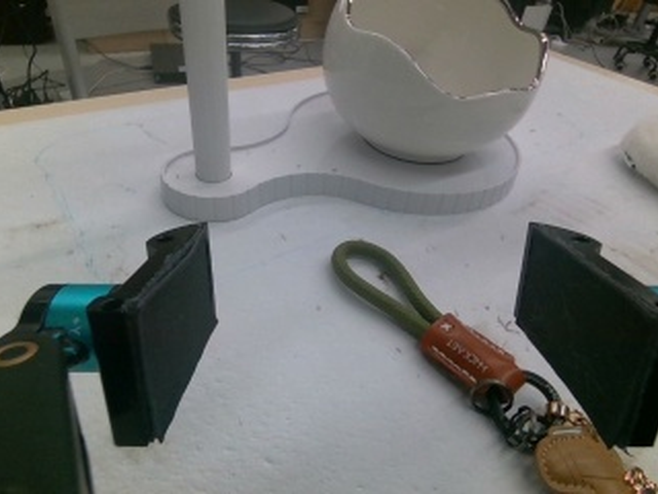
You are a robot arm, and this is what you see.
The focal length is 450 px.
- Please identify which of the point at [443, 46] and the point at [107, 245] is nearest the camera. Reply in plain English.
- Checking the point at [443, 46] against the point at [107, 245], the one with less depth is the point at [107, 245].
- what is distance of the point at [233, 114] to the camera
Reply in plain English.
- The camera is separated from the point at [233, 114] by 13.0 inches.
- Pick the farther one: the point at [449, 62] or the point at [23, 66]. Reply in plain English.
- Between the point at [449, 62] and the point at [23, 66], the more distant from the lens is the point at [23, 66].
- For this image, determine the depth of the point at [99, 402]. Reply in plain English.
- Looking through the camera, the point at [99, 402] is about 6.0 inches away.
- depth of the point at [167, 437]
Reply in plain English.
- The point at [167, 437] lies at roughly 5.9 inches from the camera.
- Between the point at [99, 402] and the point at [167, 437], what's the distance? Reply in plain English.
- In the real scene, the point at [99, 402] and the point at [167, 437] are separated by 1.1 inches, point to point.
